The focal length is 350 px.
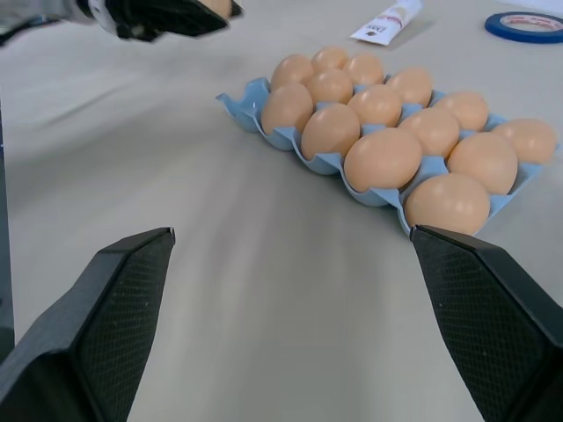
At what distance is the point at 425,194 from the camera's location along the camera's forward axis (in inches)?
8.08

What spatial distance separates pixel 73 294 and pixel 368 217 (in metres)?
0.199

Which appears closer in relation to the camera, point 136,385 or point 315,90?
point 136,385

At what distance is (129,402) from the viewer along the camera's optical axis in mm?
70

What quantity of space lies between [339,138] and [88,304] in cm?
20.7

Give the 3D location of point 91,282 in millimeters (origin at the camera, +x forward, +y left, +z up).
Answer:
(66, 35, -14)

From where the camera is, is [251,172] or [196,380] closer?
[196,380]

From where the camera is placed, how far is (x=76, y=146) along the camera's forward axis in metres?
0.311

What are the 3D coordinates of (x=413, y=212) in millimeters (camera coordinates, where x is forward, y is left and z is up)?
(208, -83, -2)

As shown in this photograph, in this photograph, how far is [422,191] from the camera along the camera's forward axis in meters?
0.207

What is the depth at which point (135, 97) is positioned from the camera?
1.242 ft

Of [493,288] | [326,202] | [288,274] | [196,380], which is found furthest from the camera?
[326,202]

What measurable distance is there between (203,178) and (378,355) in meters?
0.177

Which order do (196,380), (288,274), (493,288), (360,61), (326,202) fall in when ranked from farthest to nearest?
(360,61)
(326,202)
(288,274)
(196,380)
(493,288)

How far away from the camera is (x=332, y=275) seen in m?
0.201

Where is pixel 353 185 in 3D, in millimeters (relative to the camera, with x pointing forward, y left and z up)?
(225, -50, 15)

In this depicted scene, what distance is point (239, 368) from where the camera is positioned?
16.3 centimetres

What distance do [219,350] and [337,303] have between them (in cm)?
6.6

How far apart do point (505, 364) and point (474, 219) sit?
0.146 m

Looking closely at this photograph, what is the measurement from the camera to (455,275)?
80 millimetres

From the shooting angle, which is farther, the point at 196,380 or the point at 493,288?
the point at 196,380

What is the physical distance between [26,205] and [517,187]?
34.1 cm

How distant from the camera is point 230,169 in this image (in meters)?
0.280
